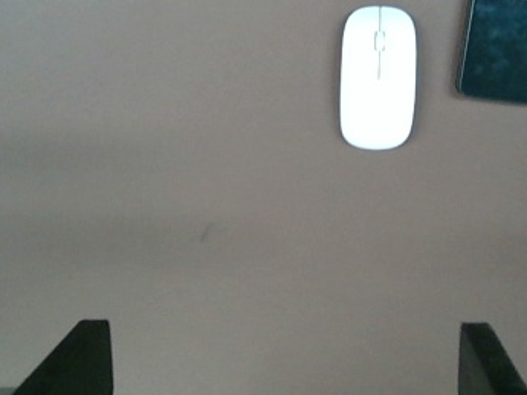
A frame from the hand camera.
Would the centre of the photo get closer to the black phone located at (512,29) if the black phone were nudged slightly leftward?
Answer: yes
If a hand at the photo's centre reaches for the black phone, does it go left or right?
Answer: right
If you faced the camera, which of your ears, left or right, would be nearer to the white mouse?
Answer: left
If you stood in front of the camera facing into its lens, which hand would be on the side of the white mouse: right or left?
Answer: left
